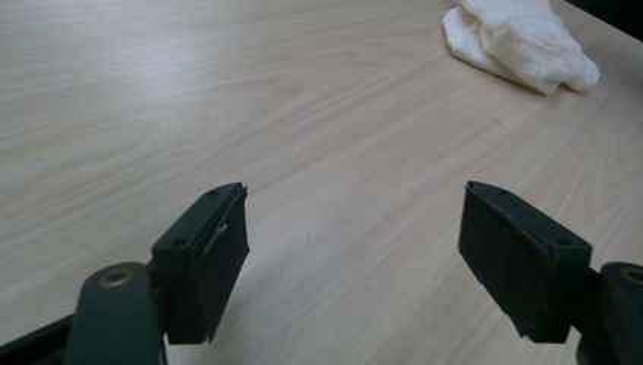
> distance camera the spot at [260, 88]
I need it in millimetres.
201
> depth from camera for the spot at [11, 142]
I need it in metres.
0.143
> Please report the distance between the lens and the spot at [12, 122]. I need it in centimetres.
14.8
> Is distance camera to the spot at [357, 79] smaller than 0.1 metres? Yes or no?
No
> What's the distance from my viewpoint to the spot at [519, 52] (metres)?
0.264
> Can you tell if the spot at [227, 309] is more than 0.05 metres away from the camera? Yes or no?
Yes
